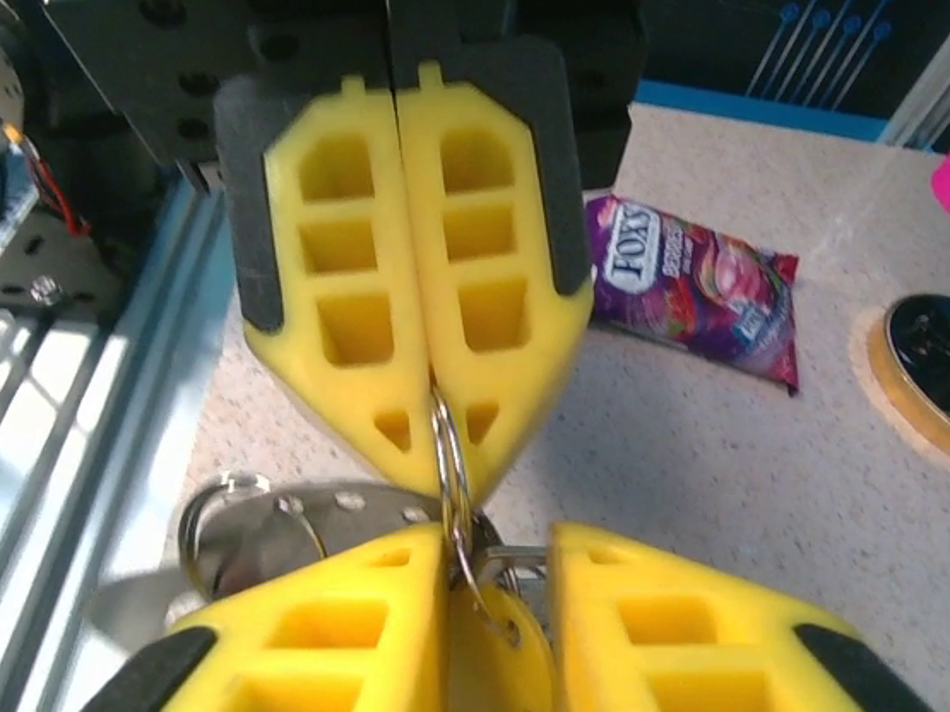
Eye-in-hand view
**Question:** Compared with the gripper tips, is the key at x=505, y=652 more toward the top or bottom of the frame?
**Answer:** bottom

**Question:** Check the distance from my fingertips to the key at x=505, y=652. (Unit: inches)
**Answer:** 0.6

